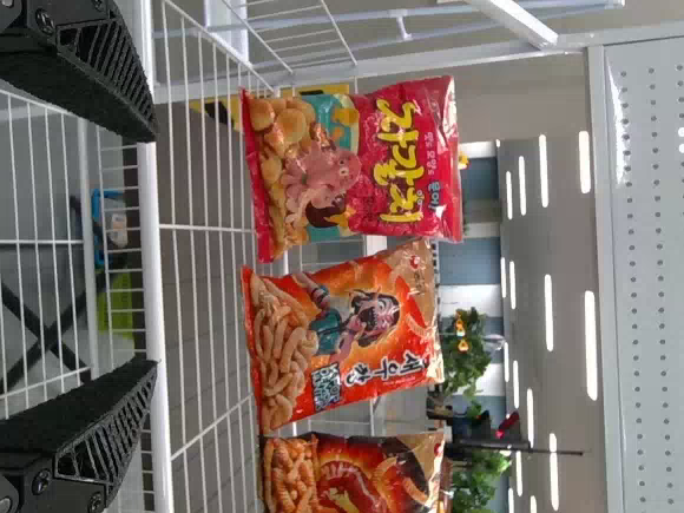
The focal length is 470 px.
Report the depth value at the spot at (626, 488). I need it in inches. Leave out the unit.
18.5

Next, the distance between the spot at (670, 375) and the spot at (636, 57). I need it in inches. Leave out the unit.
12.6

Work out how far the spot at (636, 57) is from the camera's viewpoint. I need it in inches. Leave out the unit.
18.0

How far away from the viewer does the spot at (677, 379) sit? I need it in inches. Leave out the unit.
18.1

